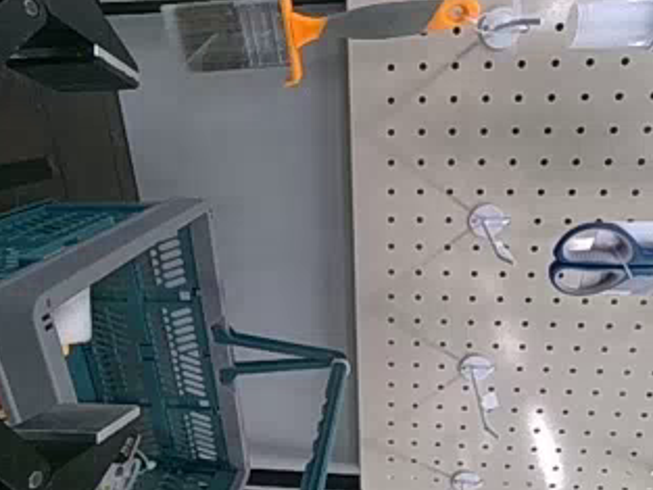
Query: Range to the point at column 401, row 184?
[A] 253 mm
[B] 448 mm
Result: B
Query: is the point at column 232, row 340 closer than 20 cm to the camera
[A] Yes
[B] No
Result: B
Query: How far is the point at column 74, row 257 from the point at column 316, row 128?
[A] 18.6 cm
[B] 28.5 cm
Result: B
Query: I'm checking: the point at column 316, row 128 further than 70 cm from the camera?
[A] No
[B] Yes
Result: A
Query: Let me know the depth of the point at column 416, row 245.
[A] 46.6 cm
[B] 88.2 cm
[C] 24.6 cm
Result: A
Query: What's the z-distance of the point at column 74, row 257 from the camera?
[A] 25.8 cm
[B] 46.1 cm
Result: A
